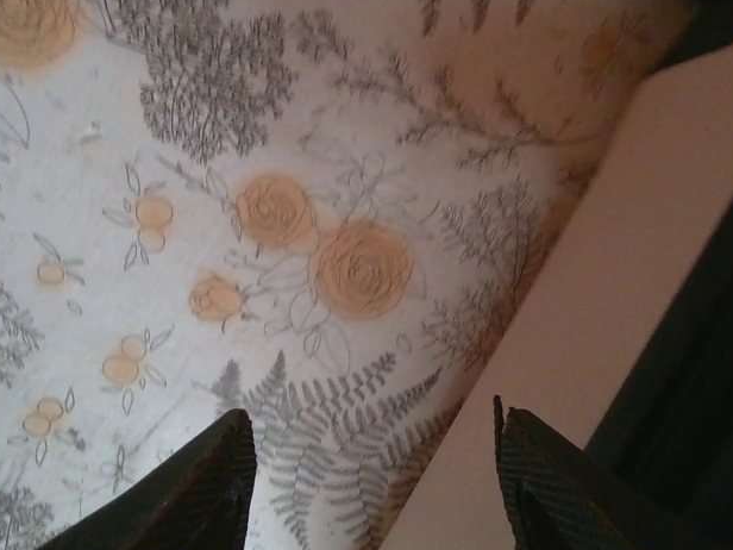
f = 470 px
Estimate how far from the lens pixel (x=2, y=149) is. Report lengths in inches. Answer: Maybe 6.1 in.
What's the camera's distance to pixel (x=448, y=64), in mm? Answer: 175 mm or so.
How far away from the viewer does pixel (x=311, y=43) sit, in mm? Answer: I'd estimate 166 mm.
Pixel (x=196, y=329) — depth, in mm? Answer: The camera is 178 mm from pixel (x=196, y=329).
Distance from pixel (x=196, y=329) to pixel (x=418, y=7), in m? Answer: roughly 0.146 m
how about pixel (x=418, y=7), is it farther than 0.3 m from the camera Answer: Nope.
